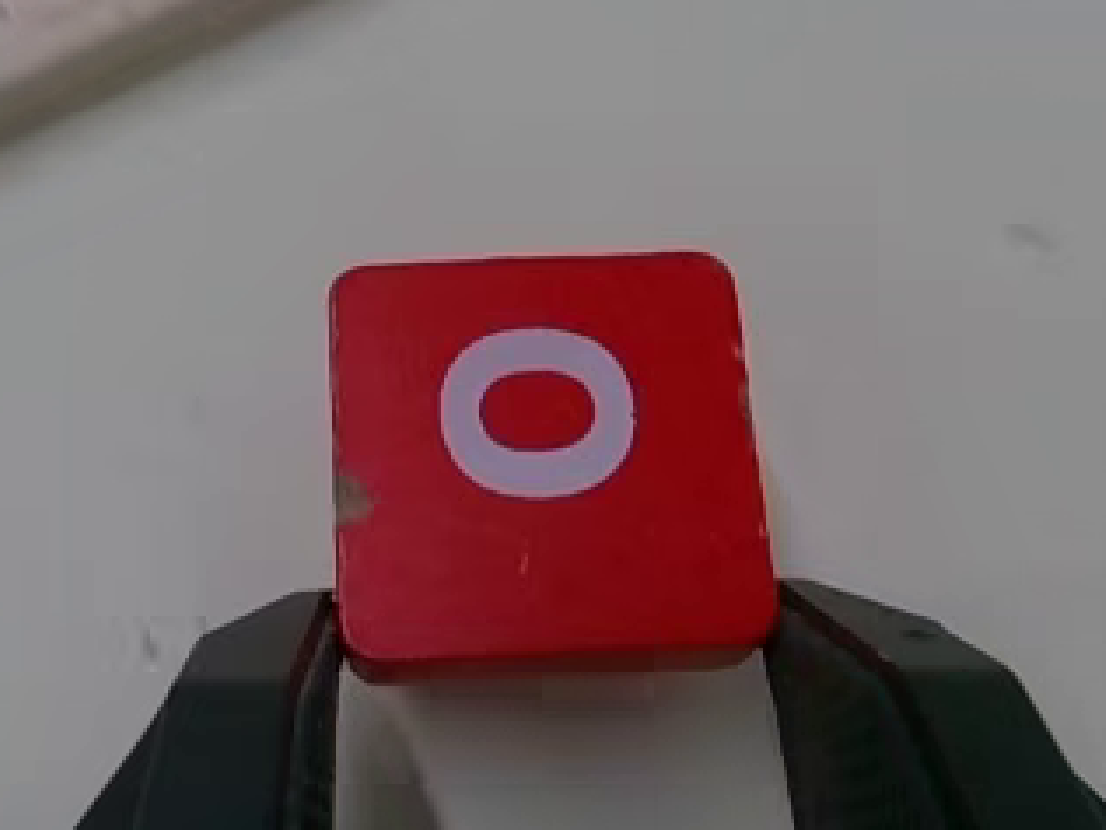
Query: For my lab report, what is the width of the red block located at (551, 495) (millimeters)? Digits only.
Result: 29
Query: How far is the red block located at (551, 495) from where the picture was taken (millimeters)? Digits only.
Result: 96
